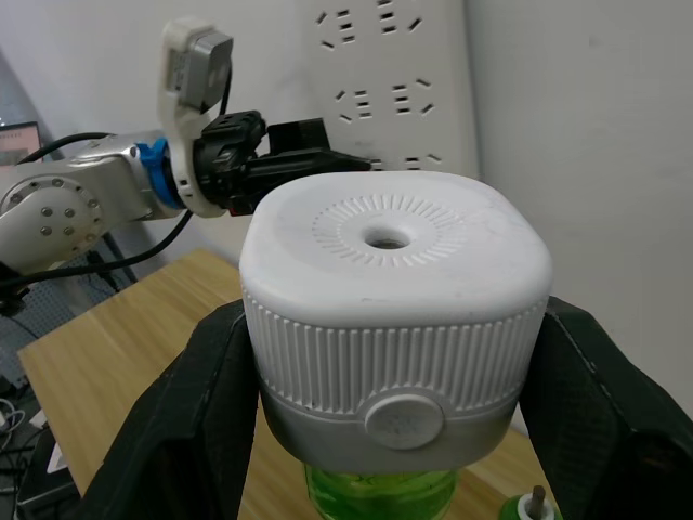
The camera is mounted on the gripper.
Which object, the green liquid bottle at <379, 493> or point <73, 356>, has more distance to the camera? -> point <73, 356>
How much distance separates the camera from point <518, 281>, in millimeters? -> 66 mm
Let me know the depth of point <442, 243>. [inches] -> 3.0 in
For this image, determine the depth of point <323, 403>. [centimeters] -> 6.9 cm
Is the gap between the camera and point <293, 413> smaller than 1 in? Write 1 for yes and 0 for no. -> 0
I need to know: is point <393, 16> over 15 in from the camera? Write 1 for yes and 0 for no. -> 0
